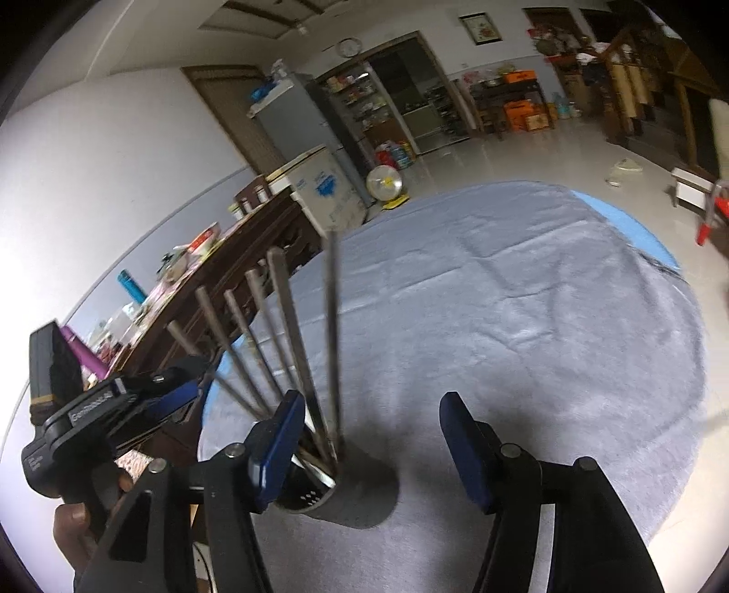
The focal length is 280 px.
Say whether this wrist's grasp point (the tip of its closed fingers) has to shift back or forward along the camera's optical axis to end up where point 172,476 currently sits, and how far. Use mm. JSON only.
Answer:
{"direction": "back", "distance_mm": 69}

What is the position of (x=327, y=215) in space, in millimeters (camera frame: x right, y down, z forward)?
(-317, -794, 1985)

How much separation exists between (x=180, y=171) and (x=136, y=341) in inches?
70.56

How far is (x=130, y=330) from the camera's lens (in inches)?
19.07

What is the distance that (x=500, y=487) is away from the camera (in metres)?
0.062

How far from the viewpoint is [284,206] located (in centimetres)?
92.3

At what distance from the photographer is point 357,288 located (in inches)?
20.96

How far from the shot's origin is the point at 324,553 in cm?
20.6

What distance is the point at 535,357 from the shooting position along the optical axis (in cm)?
25.3

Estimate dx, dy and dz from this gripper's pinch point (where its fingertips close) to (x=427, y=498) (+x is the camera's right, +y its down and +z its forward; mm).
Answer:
(51, 123, 82)

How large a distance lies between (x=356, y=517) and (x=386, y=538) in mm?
50

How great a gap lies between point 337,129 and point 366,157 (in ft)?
2.210

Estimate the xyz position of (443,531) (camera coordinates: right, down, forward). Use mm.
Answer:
(62, 178, 182)

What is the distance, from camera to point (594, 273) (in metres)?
0.269

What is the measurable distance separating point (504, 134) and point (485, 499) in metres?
4.399

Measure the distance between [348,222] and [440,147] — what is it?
279.3cm

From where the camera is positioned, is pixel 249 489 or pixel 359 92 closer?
pixel 249 489

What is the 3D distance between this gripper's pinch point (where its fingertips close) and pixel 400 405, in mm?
185

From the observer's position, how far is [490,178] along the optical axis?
212.9 centimetres

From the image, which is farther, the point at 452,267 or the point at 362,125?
the point at 362,125

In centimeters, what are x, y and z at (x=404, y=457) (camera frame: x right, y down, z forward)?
(3.5, 13.6, 25.3)

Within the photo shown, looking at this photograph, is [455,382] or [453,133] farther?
[453,133]

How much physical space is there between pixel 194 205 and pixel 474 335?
2066mm

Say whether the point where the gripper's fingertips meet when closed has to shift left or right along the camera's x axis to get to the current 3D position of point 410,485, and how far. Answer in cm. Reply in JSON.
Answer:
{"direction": "right", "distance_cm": 3.8}

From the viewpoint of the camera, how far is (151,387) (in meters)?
0.140

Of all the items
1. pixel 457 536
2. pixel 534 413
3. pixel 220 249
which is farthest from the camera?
pixel 220 249

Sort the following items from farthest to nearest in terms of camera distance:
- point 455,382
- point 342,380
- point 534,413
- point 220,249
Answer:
point 220,249
point 342,380
point 455,382
point 534,413
